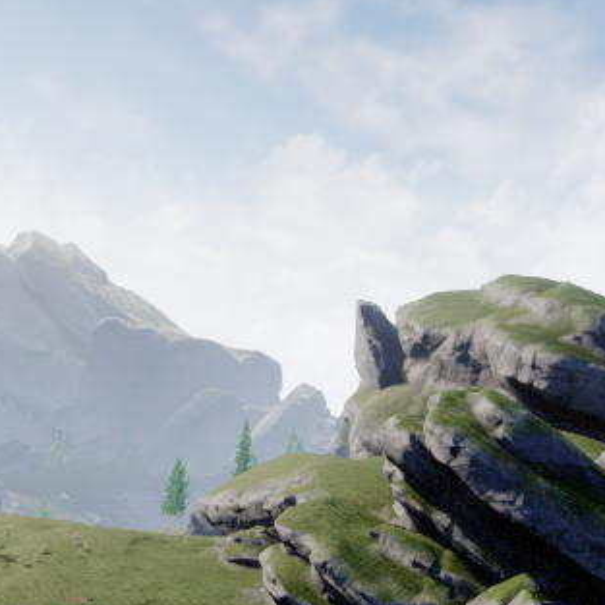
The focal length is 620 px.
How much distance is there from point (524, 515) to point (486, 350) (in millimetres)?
34720

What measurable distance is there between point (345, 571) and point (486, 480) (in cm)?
992

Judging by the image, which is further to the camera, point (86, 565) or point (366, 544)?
point (86, 565)

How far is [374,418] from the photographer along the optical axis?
67535 millimetres

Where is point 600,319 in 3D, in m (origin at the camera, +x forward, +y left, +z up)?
(59.60, -29.80, -1.98)

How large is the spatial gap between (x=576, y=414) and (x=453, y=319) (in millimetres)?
20696

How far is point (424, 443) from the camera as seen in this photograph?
3887cm

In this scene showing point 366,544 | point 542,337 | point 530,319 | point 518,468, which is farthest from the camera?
point 530,319

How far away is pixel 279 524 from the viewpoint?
131 feet

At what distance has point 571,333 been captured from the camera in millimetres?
60386

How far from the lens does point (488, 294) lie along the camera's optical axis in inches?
3089

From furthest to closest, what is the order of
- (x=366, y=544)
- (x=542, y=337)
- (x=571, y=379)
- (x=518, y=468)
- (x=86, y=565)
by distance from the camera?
1. (x=542, y=337)
2. (x=571, y=379)
3. (x=86, y=565)
4. (x=366, y=544)
5. (x=518, y=468)

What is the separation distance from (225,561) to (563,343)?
124ft

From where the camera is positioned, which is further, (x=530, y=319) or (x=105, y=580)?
(x=530, y=319)

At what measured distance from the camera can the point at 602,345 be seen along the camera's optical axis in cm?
5841

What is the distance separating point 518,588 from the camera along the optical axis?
1226 inches

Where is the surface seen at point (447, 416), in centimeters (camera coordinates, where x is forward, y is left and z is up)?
(3795, -928, -740)

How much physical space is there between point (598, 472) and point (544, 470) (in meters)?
4.42

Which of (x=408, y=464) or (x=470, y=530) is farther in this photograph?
(x=408, y=464)

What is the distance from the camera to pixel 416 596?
108 ft

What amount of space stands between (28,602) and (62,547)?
10.00 m

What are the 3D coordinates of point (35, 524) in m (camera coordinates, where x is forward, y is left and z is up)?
(51.63, 22.10, -18.89)

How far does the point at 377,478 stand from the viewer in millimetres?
48512
